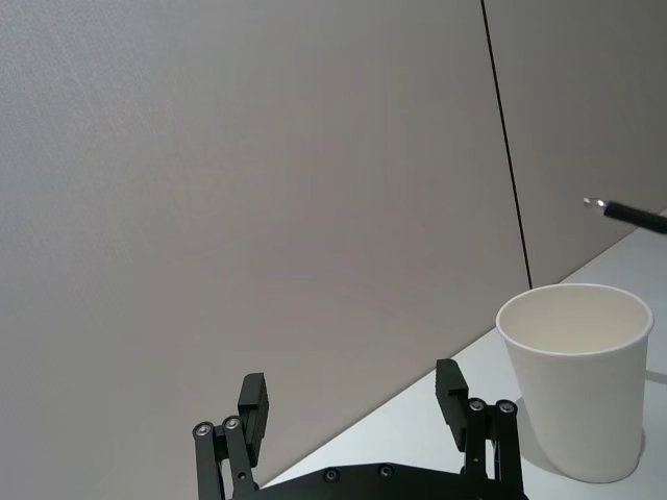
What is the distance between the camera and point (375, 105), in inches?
14.2 in
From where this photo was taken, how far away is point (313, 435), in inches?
14.3 in
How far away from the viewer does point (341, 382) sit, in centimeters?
37.2 cm
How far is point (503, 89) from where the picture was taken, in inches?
16.8 in
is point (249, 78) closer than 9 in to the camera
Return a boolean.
false
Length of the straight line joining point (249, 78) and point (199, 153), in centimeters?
6.9 cm
